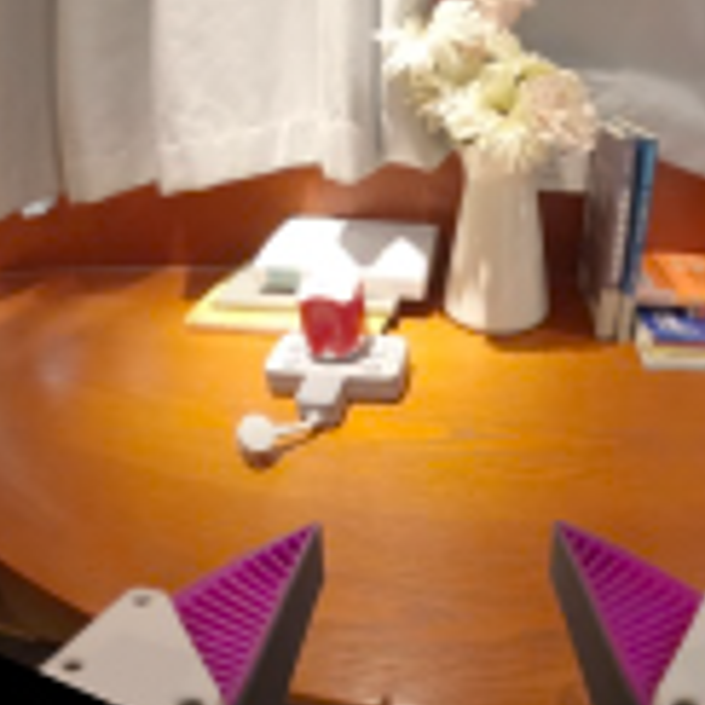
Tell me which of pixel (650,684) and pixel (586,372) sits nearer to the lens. Of pixel (650,684) and pixel (586,372), the one in front from the camera's view is pixel (650,684).
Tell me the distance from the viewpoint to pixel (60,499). The z-distance from the camera to pixel (60,499) is 16.5 in.
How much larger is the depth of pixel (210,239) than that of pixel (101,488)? Along the depth axis, pixel (210,239) lies beyond pixel (101,488) by 16.6 in.
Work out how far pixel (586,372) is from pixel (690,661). Straight-line distance, pixel (586,372) to pixel (690,661): 18.8 in.
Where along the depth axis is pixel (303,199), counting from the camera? The z-distance from the camera to pixel (303,199) is 30.3 in.
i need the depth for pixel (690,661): Pixel (690,661) appears at a camera distance of 2.5 in.
